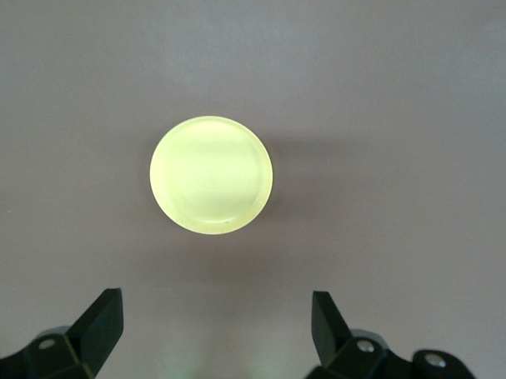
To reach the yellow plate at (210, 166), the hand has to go left.
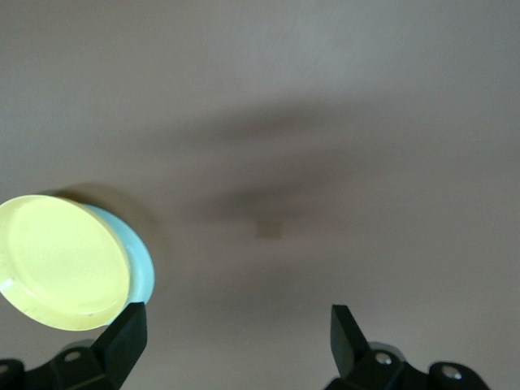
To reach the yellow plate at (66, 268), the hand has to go left.
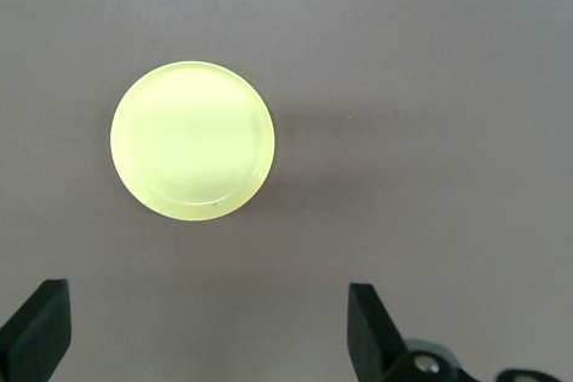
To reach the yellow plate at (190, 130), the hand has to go left.
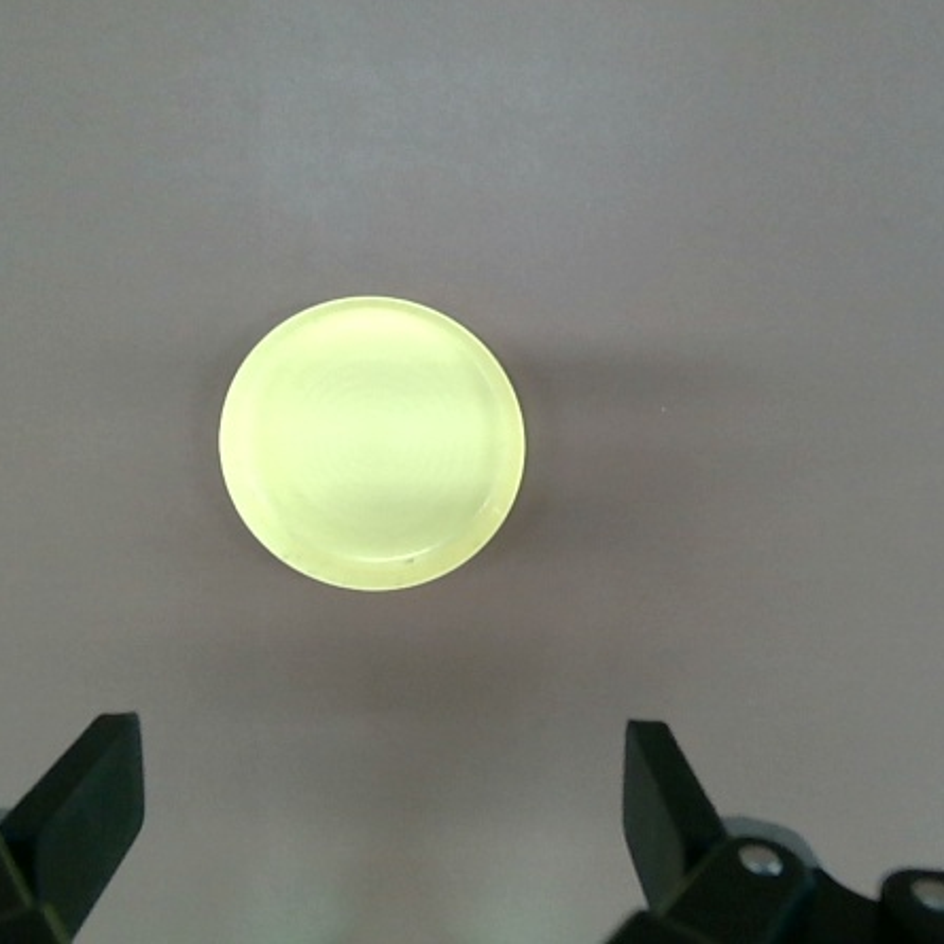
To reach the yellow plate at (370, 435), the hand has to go left.
